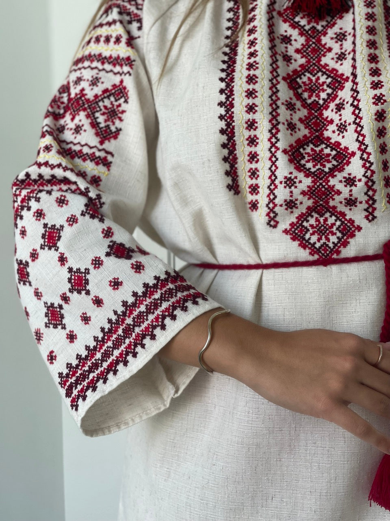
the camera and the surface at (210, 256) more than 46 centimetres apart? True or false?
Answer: True
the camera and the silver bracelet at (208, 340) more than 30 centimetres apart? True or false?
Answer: True
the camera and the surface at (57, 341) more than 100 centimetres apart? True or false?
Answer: False
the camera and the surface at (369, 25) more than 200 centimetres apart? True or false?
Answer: False
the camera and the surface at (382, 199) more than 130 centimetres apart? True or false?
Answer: False
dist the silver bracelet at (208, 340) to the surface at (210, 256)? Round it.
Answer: I get 16 centimetres.
